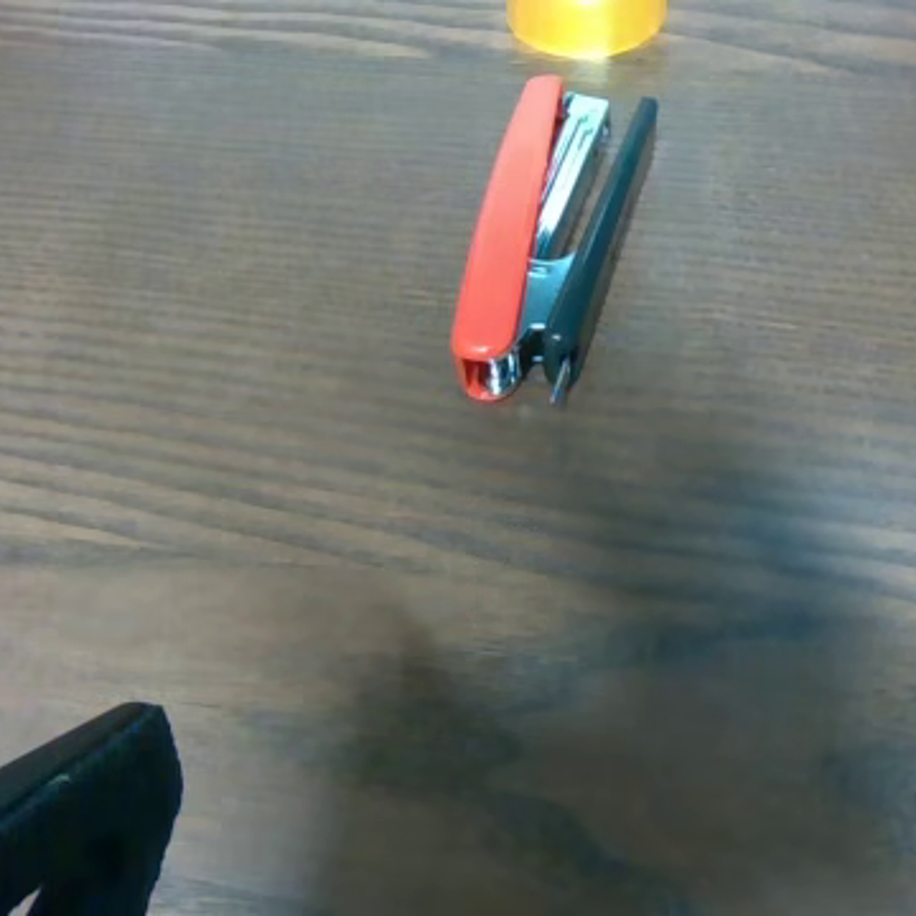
is it lined up with the stapler seen at (548, 242) within 10 mm or not
(yes/no)

No.

What's the depth to the stapler seen at (548, 242) (millimeters)? Leave out the unit.

210

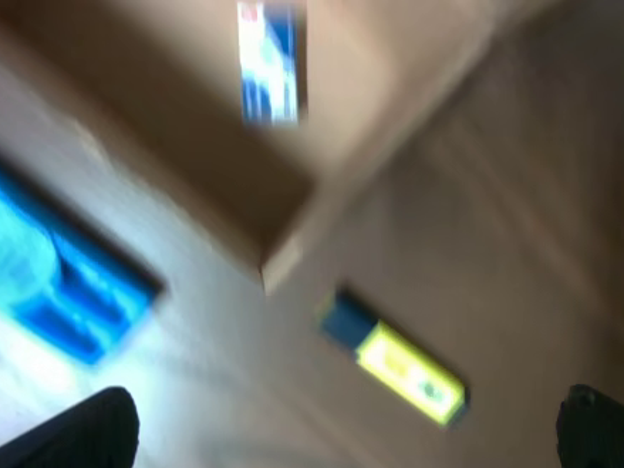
What's the depth to the yellow-and-blue marker seen at (400, 371) (millimeters)? Leave out the unit.

294

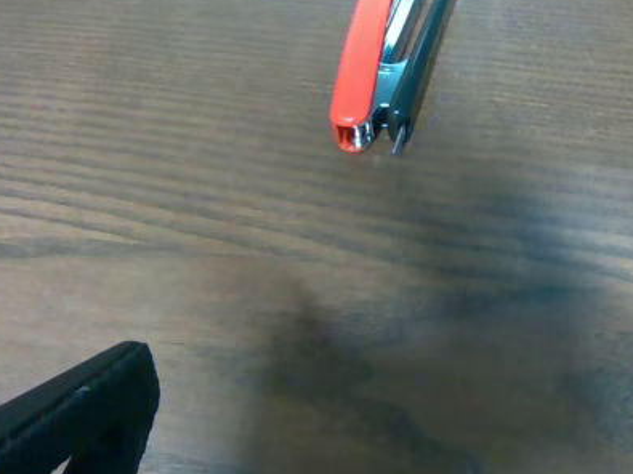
What's the depth to the red-and-grey stapler seen at (390, 52) (millimeters)? Leave out the unit.

210

